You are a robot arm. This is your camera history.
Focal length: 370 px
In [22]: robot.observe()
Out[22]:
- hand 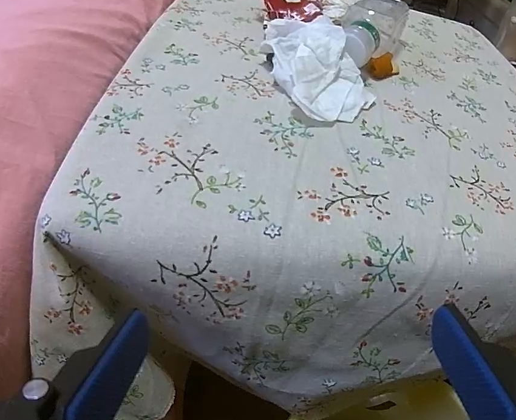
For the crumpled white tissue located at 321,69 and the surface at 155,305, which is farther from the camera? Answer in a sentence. It's the crumpled white tissue located at 321,69.
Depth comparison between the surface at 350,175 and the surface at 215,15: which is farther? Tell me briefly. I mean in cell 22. The surface at 215,15.
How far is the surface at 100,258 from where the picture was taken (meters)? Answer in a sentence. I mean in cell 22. The camera is 0.201 m from the surface at 100,258.
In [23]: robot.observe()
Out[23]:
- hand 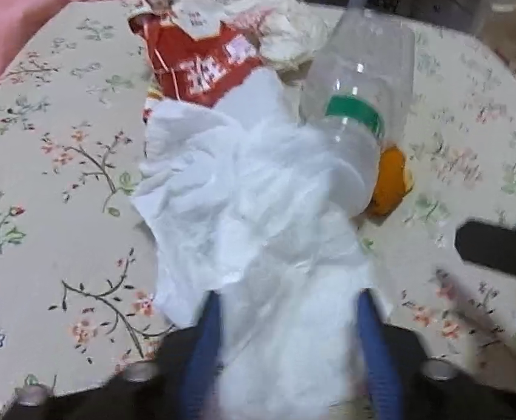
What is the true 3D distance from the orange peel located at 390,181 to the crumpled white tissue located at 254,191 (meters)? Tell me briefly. Roughly 0.079 m in a straight line.
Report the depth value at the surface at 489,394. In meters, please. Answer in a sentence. Its depth is about 0.063 m.
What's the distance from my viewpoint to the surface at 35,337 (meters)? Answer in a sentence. It's about 0.125 m away.
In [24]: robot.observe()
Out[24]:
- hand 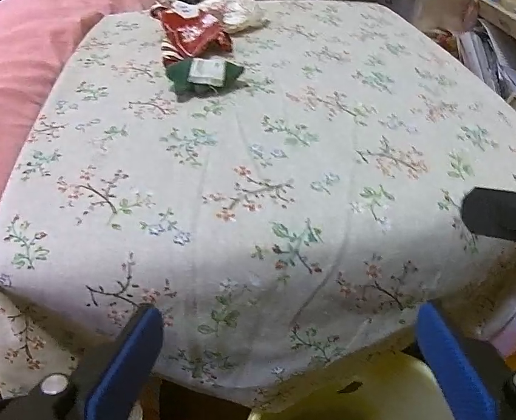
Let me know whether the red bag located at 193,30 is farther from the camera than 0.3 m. Yes.
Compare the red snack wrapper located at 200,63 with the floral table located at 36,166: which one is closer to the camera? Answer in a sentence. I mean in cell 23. The closer one is the floral table.
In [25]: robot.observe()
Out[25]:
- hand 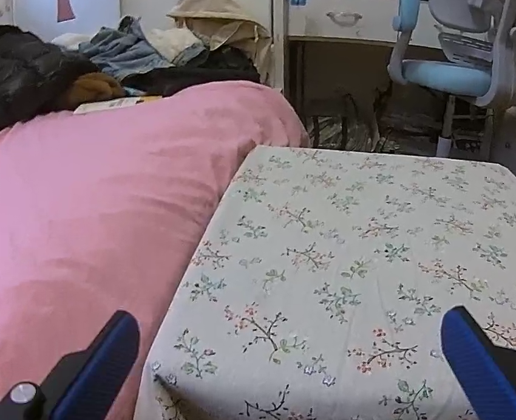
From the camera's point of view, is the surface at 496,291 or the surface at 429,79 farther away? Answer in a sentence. The surface at 429,79 is the more distant one.
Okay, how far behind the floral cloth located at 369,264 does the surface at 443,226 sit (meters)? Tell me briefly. 0.063 m behind.
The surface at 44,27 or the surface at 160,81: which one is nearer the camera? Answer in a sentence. It's the surface at 160,81.
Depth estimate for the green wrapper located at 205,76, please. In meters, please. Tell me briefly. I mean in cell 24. About 0.325 m from the camera.
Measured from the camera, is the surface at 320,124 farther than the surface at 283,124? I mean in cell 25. Yes.
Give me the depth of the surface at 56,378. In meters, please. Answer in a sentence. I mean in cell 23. I'd say 0.117 m.
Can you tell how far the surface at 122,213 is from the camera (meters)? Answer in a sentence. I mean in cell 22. That's 0.205 m.
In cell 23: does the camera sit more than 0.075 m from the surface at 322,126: Yes.
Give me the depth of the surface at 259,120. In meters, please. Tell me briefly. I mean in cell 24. Approximately 0.309 m.
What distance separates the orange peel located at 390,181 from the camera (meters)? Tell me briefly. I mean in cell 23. Close to 0.178 m.
